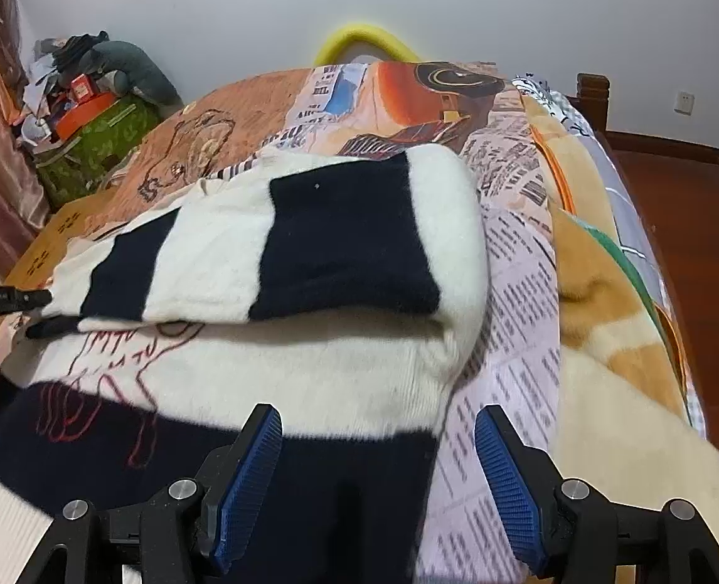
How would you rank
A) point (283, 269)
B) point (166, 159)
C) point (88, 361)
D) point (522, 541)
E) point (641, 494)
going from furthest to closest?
point (166, 159) → point (88, 361) → point (283, 269) → point (641, 494) → point (522, 541)

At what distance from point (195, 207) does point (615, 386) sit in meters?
0.33

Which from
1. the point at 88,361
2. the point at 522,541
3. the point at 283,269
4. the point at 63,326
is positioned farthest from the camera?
the point at 63,326

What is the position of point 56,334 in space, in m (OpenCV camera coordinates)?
(-0.296, 0.035, 0.292)

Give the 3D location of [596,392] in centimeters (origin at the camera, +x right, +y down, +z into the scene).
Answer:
(10.5, 4.3, 14.5)

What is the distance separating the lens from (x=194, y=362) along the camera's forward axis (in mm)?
223

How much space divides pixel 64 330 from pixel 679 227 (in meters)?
1.49

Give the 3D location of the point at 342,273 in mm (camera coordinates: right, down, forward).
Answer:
(-8, -9, 190)

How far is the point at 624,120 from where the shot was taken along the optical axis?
3.799 feet

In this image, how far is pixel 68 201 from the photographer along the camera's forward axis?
1461 millimetres

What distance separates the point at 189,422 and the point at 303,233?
13.0 centimetres

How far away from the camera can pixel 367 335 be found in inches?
7.57

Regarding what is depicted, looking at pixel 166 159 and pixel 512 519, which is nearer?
pixel 512 519

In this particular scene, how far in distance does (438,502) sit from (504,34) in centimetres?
143.9

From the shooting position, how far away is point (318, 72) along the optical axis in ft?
2.15

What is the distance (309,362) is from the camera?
0.648 feet

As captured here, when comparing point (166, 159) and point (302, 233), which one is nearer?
point (302, 233)

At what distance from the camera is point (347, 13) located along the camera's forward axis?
113.8cm

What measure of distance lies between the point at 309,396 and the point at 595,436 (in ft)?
0.45

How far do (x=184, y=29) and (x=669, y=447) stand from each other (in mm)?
1845

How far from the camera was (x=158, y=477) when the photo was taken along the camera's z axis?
17.2 cm

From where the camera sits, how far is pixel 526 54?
1105mm

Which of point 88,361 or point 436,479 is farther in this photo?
point 88,361
